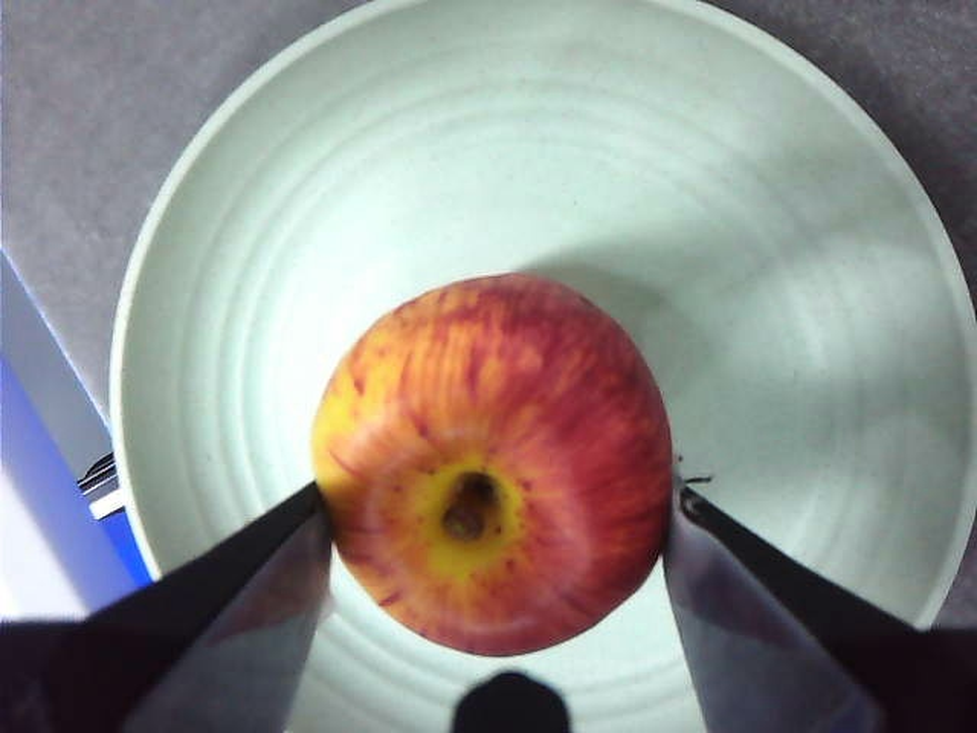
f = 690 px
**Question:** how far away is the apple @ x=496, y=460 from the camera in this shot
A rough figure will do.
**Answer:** 109 millimeters

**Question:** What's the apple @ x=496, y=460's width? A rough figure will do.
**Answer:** 58 millimeters

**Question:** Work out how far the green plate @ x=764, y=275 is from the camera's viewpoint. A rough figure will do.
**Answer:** 163 millimeters

